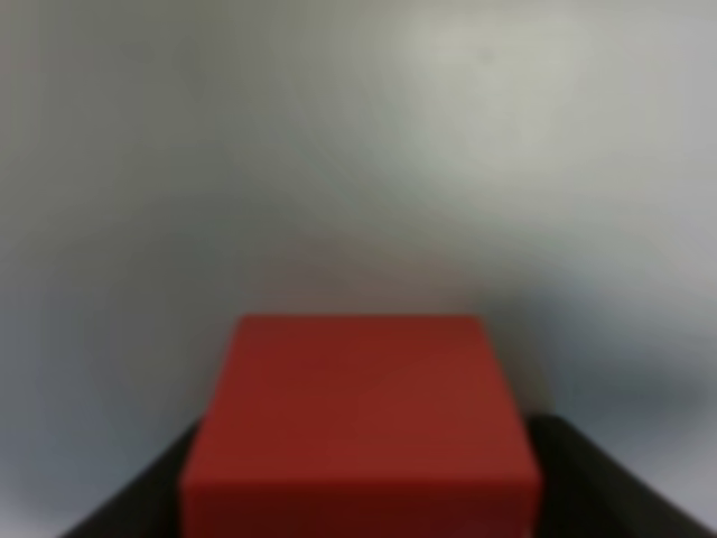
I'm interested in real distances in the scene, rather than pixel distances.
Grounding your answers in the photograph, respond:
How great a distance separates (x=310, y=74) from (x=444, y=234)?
33 mm

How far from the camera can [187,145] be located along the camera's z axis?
10.3 centimetres

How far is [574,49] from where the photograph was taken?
3.89 inches

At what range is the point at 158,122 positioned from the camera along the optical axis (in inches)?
4.00

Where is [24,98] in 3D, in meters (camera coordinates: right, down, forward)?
(-0.049, -0.025, 0.100)

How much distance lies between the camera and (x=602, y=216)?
0.111 metres

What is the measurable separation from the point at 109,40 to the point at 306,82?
0.092 ft

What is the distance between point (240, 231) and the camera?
110 mm

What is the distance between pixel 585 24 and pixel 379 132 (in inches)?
1.29

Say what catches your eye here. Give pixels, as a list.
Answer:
- red cube [359, 420]

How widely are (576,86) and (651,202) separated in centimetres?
2.4

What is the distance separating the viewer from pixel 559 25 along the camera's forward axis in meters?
0.097

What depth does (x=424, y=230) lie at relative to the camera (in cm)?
11.1

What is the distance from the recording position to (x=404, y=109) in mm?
102

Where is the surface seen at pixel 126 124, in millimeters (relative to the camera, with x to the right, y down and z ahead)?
(-35, -22, 102)
